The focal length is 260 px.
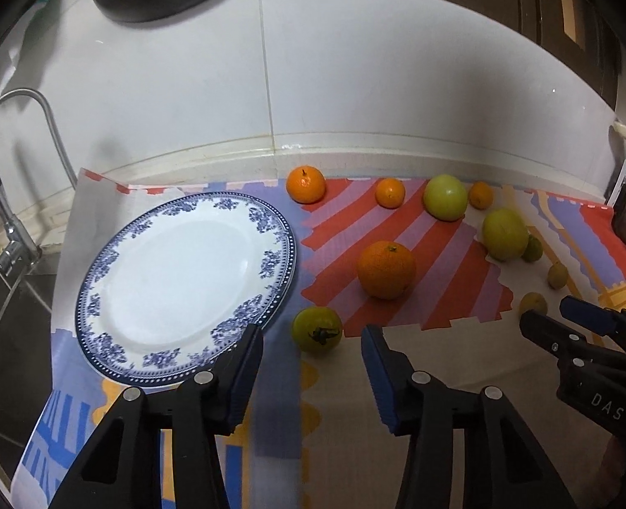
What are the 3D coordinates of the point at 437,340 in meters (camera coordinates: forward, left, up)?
(0.151, -0.085, -0.057)

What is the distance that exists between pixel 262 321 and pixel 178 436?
0.107 m

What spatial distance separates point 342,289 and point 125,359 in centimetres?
16.9

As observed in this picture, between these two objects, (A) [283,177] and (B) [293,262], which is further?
(A) [283,177]

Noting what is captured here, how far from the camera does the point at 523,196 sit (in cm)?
27.9

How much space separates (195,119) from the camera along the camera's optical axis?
0.244 m

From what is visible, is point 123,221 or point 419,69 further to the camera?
point 123,221

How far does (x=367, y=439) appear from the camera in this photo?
0.109 m

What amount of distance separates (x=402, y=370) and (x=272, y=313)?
98 mm

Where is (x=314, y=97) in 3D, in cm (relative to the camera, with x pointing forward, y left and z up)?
(23.8, -0.2, 17.0)

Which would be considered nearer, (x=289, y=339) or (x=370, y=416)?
(x=370, y=416)

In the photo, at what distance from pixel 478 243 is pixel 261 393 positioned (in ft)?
0.773

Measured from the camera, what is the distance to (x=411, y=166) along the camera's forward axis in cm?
27.9

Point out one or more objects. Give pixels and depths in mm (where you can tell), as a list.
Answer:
- small green tomato [316,329]: 136 mm
- white tiled wall [356,87]: 229 mm
- curved tap [13,230]
- big orange [386,269]: 161 mm
- blue-rimmed white plate [273,215]: 235 mm

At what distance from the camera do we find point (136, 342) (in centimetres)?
14.9

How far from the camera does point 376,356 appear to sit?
8.8cm

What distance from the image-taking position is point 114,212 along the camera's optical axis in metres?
0.239

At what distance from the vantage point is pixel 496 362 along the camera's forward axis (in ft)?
0.433
